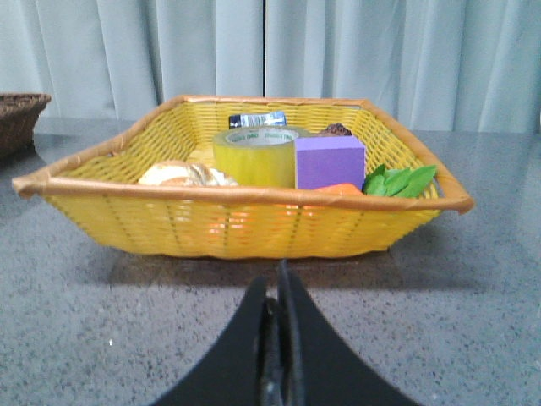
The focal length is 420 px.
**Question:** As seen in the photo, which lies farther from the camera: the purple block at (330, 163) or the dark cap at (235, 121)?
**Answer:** The dark cap

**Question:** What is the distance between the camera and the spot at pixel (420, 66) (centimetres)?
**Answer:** Approximately 70.4 centimetres

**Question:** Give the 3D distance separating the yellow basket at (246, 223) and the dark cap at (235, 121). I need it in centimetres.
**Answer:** Approximately 32.1 centimetres

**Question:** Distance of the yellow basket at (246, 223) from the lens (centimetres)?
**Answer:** Approximately 27.0 centimetres

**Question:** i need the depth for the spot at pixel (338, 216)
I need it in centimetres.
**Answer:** Approximately 26.6 centimetres

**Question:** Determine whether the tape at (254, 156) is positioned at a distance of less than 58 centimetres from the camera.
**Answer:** Yes

